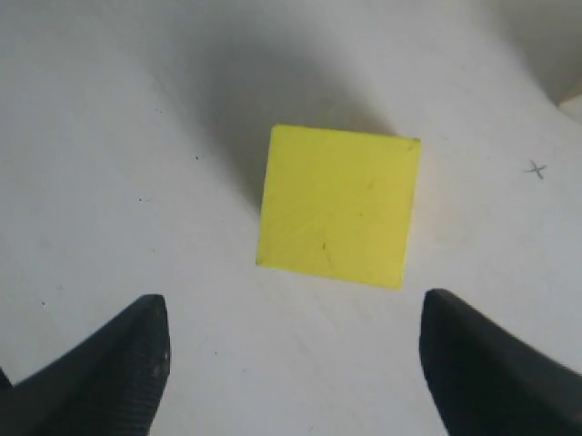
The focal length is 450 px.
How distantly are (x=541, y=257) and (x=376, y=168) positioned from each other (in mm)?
108

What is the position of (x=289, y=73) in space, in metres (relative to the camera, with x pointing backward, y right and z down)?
(-0.242, 0.000, -0.069)

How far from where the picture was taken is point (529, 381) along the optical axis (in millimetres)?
75

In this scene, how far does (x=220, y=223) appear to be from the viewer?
25.3 centimetres

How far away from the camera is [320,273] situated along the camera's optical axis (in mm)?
179

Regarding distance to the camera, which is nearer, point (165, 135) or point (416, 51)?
point (416, 51)

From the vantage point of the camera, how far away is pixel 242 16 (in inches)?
9.70

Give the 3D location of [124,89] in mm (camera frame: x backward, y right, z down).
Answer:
(-262, -96, -65)

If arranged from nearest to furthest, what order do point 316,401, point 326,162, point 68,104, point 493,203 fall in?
point 326,162 → point 493,203 → point 316,401 → point 68,104

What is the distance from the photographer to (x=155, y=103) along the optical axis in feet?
0.847

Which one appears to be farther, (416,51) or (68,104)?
(68,104)

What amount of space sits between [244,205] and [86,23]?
0.470 feet

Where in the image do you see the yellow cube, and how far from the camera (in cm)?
[335, 205], 17.6 cm

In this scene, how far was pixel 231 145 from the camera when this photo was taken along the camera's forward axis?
9.84 inches

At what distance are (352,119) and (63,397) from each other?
7.59 inches

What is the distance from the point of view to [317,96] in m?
0.239

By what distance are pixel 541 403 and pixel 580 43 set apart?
0.674 feet

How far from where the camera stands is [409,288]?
0.764ft
